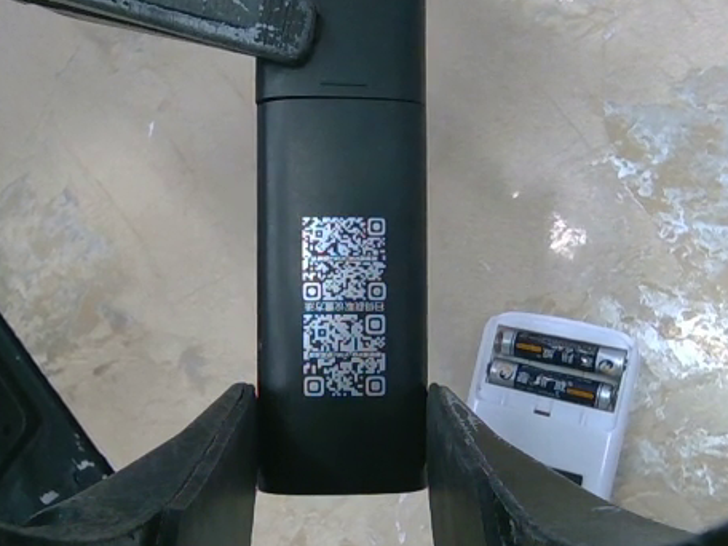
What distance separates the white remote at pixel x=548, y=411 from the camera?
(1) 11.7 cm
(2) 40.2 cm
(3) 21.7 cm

3

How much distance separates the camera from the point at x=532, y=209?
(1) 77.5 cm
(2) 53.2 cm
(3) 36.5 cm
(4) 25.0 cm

4

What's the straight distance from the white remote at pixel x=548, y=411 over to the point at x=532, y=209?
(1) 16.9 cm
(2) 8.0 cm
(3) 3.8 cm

2

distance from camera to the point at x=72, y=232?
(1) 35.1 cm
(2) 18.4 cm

1

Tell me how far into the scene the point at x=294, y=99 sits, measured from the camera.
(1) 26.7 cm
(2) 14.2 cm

2

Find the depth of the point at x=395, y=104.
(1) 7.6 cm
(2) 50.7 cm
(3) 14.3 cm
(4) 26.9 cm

3

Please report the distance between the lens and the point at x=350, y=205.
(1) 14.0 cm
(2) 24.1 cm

1

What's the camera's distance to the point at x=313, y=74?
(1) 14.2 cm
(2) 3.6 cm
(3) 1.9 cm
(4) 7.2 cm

1

